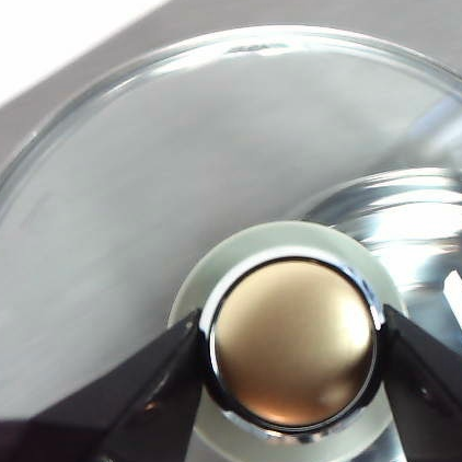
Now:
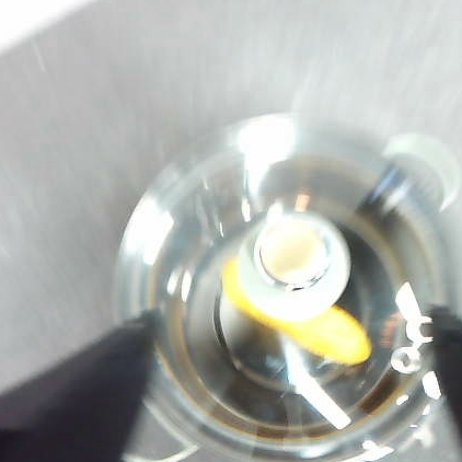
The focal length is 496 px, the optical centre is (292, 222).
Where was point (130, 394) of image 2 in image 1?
on the gripper
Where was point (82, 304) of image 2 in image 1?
hidden
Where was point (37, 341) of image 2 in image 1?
hidden
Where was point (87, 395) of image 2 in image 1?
on the gripper
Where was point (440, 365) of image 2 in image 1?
on the gripper
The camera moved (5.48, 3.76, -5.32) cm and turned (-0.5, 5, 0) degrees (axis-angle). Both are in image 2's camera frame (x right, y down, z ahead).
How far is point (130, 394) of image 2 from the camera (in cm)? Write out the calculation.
Same point in image 1: it moves with the camera, so can't triangulate
Estimated depth ≈ 10.8 cm
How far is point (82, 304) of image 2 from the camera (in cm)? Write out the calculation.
Same point in image 1: hidden, so can't triangulate
Estimated depth ≈ 47.2 cm
